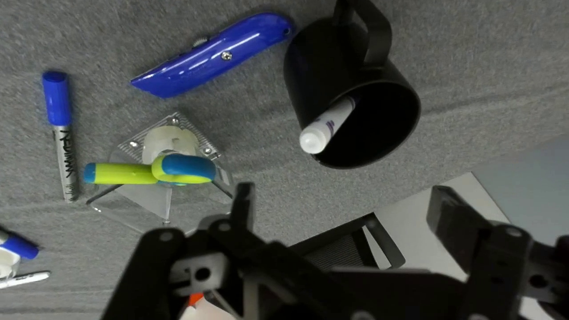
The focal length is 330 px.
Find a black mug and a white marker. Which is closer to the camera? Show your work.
Black mug: pixel (338, 66), depth ≈ 22.7 cm
White marker: pixel (317, 134), depth ≈ 18.5 cm
Comparison: 18.5 < 22.7
Answer: white marker
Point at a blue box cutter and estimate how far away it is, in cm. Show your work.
Pixel: (263, 29)
Edge pixels: (148, 91), (286, 17)
Size in pixels = √((286 − 148)² + (91 − 17)²) = 157 px
Actual size ≈ 13.5 cm
Distance from the camera = focal length × actual size ÷ size in pixels = 330 × 13.5 ÷ 157 = 28.4 cm
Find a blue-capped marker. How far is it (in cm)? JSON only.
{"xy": [54, 79], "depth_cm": 26.1}
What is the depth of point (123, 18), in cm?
24.7
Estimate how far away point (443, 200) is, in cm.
14.7
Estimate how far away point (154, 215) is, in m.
0.348
